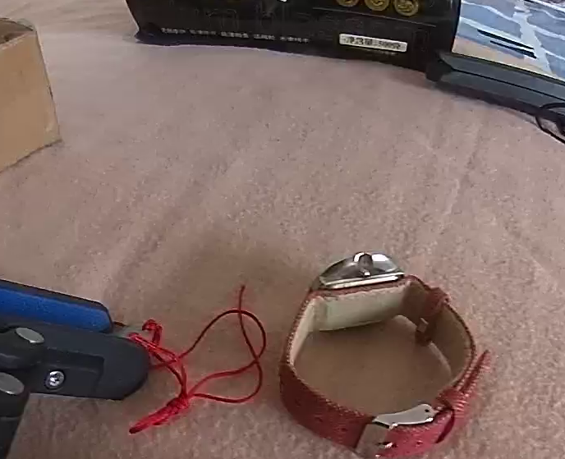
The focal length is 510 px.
- farther of pixel (484, 94) and pixel (109, 250): pixel (484, 94)
- farther of pixel (46, 133) and pixel (273, 270): pixel (46, 133)
- farther of pixel (130, 2) and pixel (253, 162): pixel (130, 2)
- pixel (391, 154) observed depth (mm): 246
- true distance pixel (484, 94) to pixel (130, 2) (mm): 252
